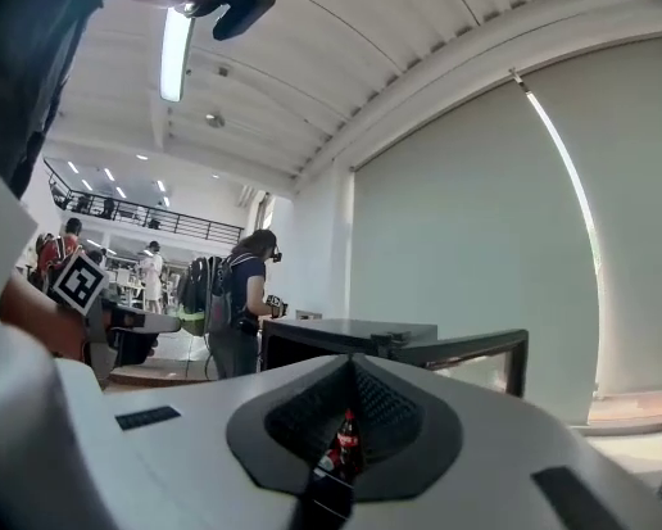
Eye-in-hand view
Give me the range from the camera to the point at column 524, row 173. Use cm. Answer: 66.3 centimeters
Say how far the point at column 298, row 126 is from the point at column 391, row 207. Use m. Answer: 1.418 meters
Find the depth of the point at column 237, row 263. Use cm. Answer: 111.8 centimeters
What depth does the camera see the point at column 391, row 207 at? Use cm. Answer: 147.1 centimeters
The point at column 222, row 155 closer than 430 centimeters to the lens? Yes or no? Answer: Yes
